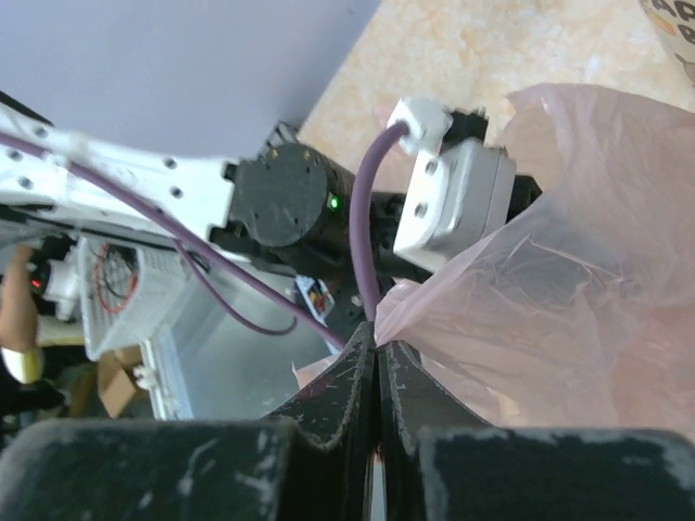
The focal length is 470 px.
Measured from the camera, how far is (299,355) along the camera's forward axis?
668 millimetres

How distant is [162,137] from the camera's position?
0.76 m

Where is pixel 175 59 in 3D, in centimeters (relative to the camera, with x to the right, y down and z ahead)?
(-24.2, -28.5, 68.9)

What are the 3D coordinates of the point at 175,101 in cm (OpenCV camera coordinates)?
(-25.6, -23.8, 72.9)

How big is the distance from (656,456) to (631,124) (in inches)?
9.78

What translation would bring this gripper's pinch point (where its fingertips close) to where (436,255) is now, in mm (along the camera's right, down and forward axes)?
(28, -24, 50)

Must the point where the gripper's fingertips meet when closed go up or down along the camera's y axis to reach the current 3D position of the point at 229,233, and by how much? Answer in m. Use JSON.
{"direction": "up", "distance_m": 0.040}

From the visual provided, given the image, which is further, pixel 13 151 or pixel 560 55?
pixel 560 55

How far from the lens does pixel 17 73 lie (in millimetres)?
622

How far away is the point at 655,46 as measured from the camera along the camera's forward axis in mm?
393

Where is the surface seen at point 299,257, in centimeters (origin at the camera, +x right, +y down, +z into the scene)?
(-2.6, -0.1, 26.3)

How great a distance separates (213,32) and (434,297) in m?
0.67

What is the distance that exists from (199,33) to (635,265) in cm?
66.2

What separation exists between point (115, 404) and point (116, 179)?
259.3 cm

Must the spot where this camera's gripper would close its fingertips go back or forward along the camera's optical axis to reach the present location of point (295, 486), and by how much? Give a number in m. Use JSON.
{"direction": "back", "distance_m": 0.109}

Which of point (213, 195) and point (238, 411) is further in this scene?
point (238, 411)

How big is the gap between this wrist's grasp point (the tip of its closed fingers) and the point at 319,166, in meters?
0.11

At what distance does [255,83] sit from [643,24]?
55.4cm

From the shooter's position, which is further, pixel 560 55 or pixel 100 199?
pixel 560 55

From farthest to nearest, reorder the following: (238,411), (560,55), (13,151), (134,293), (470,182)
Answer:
(134,293) > (238,411) > (560,55) > (13,151) > (470,182)

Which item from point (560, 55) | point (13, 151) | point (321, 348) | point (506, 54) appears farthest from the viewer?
point (321, 348)

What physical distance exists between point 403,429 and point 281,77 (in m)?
0.79

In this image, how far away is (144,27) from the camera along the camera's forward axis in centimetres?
64.6

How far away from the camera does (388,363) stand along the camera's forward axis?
105mm

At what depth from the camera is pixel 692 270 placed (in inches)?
8.76

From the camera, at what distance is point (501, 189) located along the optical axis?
0.617 ft

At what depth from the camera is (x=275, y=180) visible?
24.9 cm
